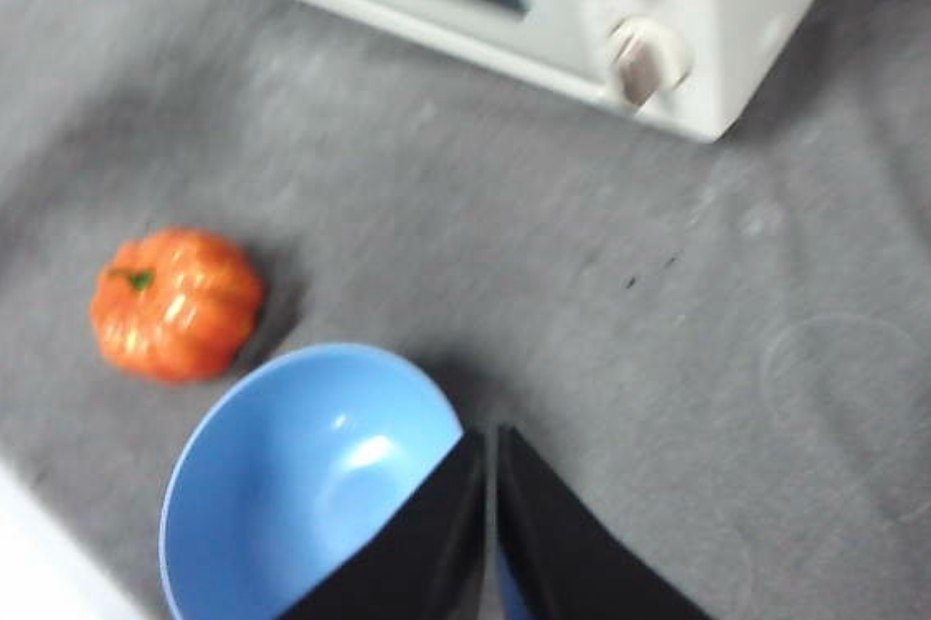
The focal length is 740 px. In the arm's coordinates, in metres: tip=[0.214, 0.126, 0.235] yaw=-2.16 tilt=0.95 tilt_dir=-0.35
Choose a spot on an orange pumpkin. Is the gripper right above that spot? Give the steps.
Orange pumpkin: at (179, 299)
Spot straight below the gripper: (648, 610)
Gap right in the picture ≈ -0.212 m
Gap up in the picture ≈ 0.140 m
Picture right, in the arm's axes = (cos(yaw), sin(yaw)) = (cos(-2.16), sin(-2.16)) = (-0.556, -0.831)
Picture up, in the arm's axes = (-sin(yaw), cos(yaw)) = (0.831, -0.556)
Move = gap right × picture right + gap up × picture up = -0.212 × (-0.556, -0.831) + 0.140 × (0.831, -0.556) = (0.234, 0.098) m
New position = tip + move = (0.214, 0.126) + (0.234, 0.098) = (0.448, 0.224) m
Length of the move = √(0.234² + 0.098²) = 0.254 m
Lined up (within 0.02 m)? 0.254 ≥ 0.02, so no
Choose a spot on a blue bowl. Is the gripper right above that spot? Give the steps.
Blue bowl: at (314, 449)
Spot straight below the gripper: (648, 610)
Gap right in the picture ≈ -0.150 m
Gap up in the picture ≈ 0.072 m
Picture right, in the arm's axes = (cos(yaw), sin(yaw)) = (cos(-2.16), sin(-2.16)) = (-0.556, -0.831)
Picture up, in the arm's axes = (-sin(yaw), cos(yaw)) = (0.831, -0.556)
Move = gap right × picture right + gap up × picture up = -0.150 × (-0.556, -0.831) + 0.072 × (0.831, -0.556) = (0.143, 0.085) m
New position = tip + move = (0.214, 0.126) + (0.143, 0.085) = (0.357, 0.211) m
Length of the move = √(0.143² + 0.085²) = 0.166 m
Lined up (within 0.02 m)? 0.166 ≥ 0.02, so no
